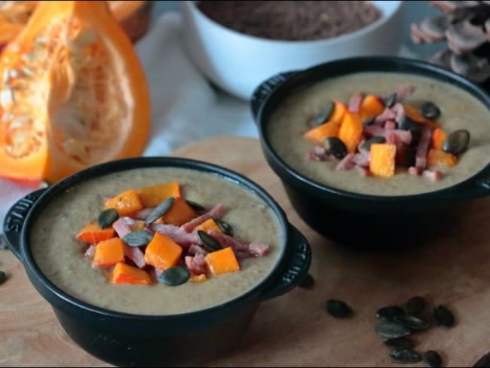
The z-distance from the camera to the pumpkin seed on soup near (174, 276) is 22.0 inches.
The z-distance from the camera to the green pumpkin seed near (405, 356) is 23.0 inches.
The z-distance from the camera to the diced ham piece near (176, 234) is 22.8 inches.
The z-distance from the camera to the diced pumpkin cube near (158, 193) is 24.0 inches.
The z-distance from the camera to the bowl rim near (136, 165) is 24.8 inches.
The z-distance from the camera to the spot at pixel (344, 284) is 24.7 inches.
